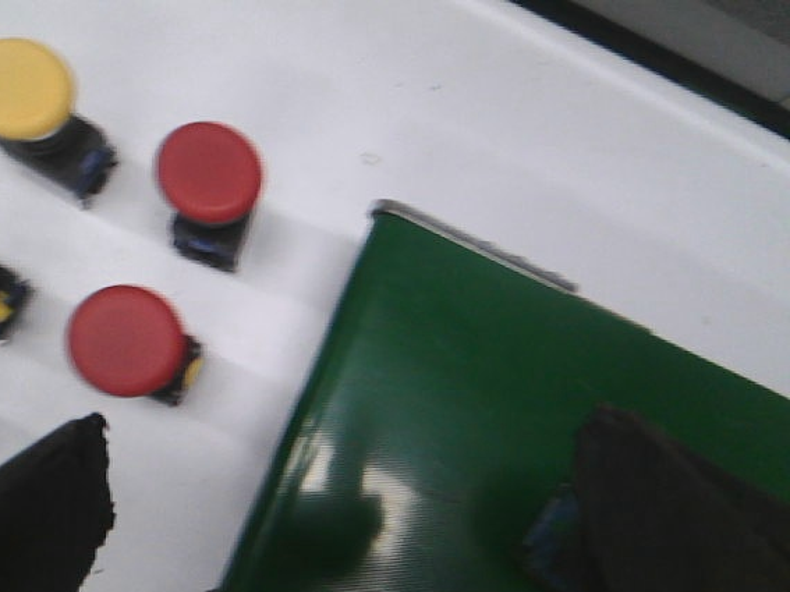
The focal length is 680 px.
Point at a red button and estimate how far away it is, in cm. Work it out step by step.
Location: (209, 166)
Edge pixels: (158, 174), (261, 174)
Apparent size = 261 - 158 = 103 px
Actual size: about 3.6 cm
Depth = focal length * actual size / apparent size = 680 * 3.6 / 103 = 23.8 cm
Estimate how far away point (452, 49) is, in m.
0.352
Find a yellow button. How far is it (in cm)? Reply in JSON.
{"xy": [17, 87], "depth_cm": 23.6}
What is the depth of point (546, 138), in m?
0.349
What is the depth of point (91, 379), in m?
0.222
